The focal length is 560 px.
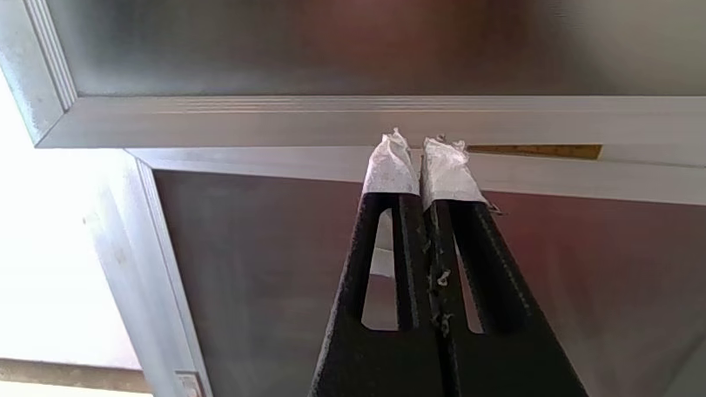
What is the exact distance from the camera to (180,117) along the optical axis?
38.9cm

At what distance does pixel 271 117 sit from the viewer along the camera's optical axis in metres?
0.385

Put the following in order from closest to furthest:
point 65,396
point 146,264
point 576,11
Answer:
point 576,11 < point 146,264 < point 65,396

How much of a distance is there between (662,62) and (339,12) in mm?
205

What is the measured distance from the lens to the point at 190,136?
393 mm

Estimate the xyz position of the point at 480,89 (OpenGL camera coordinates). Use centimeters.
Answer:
(8.4, 7.3, -36.7)

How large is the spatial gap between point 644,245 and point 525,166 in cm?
13.0

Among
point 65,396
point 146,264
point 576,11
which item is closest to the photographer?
point 576,11

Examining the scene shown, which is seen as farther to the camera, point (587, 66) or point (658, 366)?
point (658, 366)

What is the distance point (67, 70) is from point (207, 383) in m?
0.378

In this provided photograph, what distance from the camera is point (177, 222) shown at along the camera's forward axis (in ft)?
1.494

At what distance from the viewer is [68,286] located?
883mm

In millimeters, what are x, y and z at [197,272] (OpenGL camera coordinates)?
(-136, -64, -496)

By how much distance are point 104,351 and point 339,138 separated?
810mm

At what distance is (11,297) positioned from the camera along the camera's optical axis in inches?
35.96

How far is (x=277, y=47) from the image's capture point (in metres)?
0.355

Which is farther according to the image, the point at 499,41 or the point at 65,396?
the point at 65,396

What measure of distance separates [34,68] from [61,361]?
83.3 centimetres

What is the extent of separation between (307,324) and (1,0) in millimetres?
351

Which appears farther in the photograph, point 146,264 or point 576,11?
point 146,264

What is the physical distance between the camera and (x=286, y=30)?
347 millimetres

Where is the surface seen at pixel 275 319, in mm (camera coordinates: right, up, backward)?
(-73, -113, -532)

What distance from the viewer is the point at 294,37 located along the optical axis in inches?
13.78
